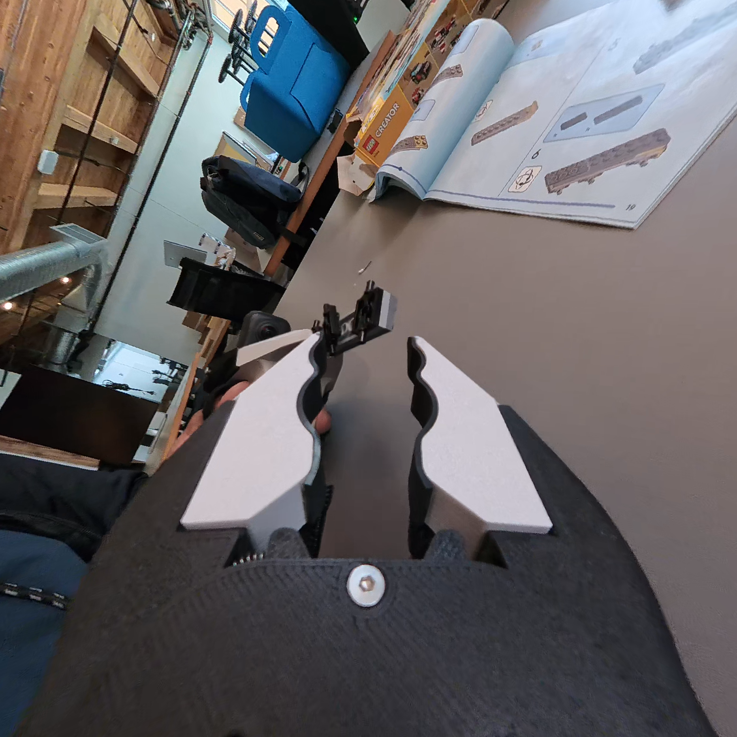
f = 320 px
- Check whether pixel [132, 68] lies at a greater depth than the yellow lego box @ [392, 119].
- yes
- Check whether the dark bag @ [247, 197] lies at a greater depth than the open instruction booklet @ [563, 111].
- yes
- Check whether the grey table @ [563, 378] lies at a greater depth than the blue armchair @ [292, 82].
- no
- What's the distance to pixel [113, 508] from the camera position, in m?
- It's roughly 0.305m from the lens.
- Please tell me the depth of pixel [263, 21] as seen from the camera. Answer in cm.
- Close to 102.1cm.
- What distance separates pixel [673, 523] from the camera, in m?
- I'd estimate 0.089m.
